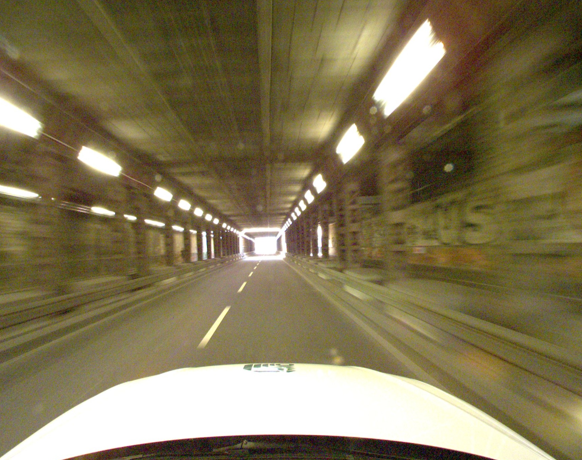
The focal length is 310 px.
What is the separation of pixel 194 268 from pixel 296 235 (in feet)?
42.8

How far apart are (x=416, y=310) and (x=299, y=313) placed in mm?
2910

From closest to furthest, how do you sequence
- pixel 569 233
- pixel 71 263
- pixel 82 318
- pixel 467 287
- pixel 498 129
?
pixel 498 129 < pixel 467 287 < pixel 82 318 < pixel 569 233 < pixel 71 263

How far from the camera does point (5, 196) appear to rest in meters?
12.0

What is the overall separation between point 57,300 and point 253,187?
463 inches

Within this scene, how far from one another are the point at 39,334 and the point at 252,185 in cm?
1211

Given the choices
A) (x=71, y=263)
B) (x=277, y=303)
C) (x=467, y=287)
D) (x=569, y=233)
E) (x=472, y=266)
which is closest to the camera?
(x=467, y=287)

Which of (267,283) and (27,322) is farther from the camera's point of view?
(267,283)

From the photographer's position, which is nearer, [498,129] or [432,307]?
[498,129]

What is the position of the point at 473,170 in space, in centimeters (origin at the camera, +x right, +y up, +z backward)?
(766, 245, -1408)

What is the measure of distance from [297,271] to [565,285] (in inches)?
521

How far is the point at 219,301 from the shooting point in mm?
8861

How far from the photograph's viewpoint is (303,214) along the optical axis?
23856 mm

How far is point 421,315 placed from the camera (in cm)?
470

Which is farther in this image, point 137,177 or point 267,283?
point 267,283

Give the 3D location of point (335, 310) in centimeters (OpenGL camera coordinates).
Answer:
(103, -191, -748)

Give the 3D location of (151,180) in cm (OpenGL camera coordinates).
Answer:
(-572, 199, -1230)

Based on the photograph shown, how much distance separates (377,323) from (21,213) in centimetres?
1566

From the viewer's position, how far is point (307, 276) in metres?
15.7

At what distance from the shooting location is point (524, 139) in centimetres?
356

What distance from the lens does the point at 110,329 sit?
6.06 m

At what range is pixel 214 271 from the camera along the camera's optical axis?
71.8 feet

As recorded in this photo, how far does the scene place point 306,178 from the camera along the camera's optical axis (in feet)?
49.8
